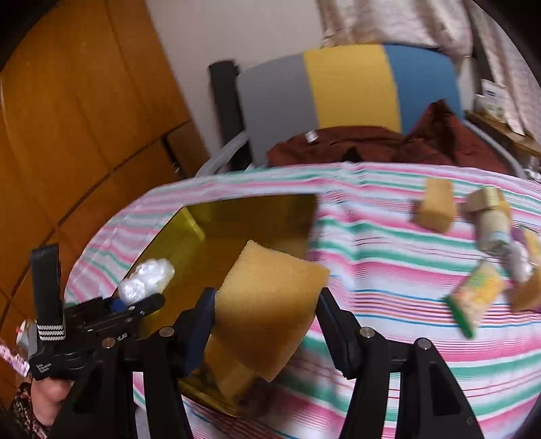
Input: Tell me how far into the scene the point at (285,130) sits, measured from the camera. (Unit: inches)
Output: Roughly 35 inches.
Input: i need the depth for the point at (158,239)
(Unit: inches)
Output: Roughly 13 inches.
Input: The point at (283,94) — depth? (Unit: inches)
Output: Roughly 31 inches.
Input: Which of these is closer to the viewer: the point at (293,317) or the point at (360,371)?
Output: The point at (360,371).
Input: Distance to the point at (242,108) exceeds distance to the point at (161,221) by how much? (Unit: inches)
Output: Roughly 16 inches.
